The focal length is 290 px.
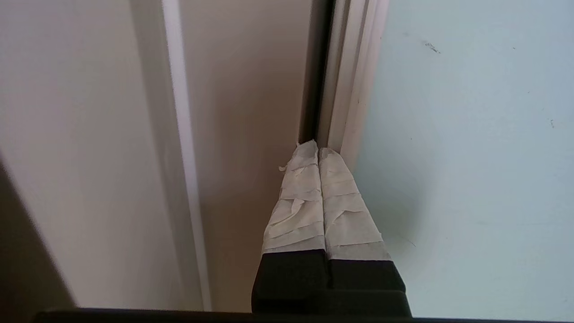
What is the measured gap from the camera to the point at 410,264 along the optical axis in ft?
0.547

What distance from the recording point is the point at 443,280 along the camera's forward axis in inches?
6.63

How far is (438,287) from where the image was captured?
172 millimetres
